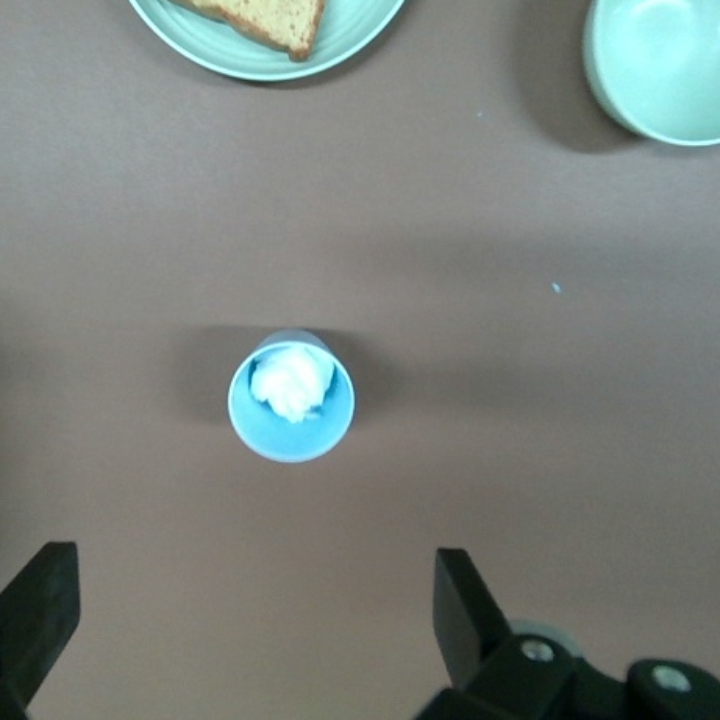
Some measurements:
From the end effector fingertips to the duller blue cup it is two hundred thirty millimetres.
